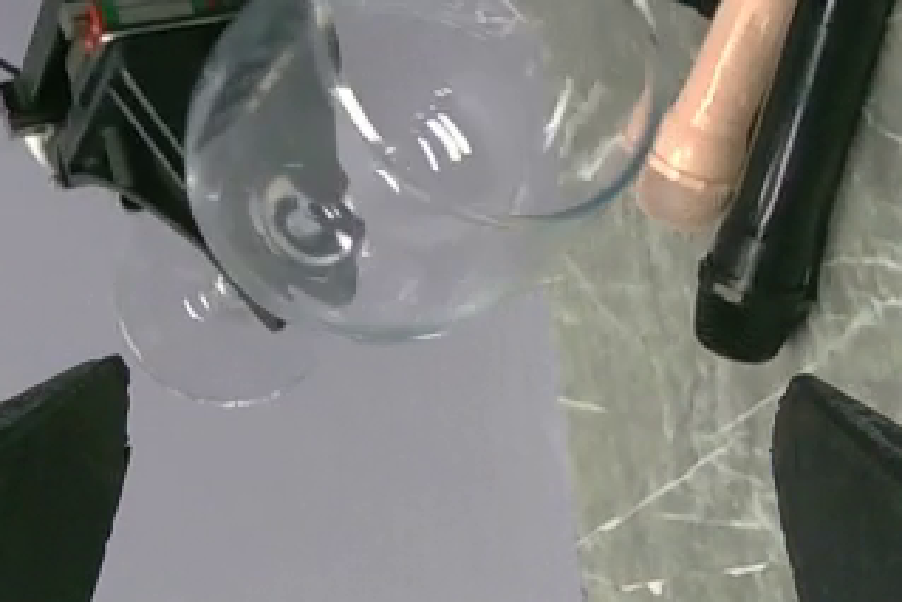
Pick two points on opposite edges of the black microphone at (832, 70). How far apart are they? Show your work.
True span ≈ 3.7 cm
Opposite edges: (782, 53), (870, 83)
Span in pixels = √((870 - 782)² + (83 - 53)²) = 93 px
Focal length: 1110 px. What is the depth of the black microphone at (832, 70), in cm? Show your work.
Depth = focal length × true span / span in pixels = 1110 × 3.7 / 93 = 44.2 cm
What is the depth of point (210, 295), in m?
0.31
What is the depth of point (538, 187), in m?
0.19
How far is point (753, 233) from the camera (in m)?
0.47
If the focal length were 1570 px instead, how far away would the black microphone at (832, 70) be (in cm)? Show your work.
Depth = focal length × true span / span in pixels = 1570 × 3.7 / 93 = 62.5 cm
